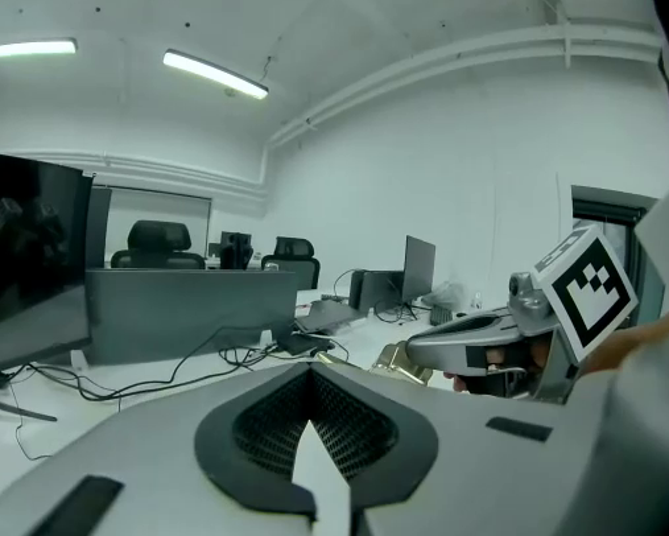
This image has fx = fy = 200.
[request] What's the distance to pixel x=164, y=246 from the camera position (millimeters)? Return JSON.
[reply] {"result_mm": 882}
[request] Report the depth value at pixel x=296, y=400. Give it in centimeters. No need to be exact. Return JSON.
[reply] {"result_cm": 9}
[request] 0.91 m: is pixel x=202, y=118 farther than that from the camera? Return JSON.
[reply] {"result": true}
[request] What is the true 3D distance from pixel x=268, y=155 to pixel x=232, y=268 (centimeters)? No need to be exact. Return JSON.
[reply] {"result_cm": 216}
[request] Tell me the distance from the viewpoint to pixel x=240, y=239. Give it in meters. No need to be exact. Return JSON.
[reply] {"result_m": 2.59}
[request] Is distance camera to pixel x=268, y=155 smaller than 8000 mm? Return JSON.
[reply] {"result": true}
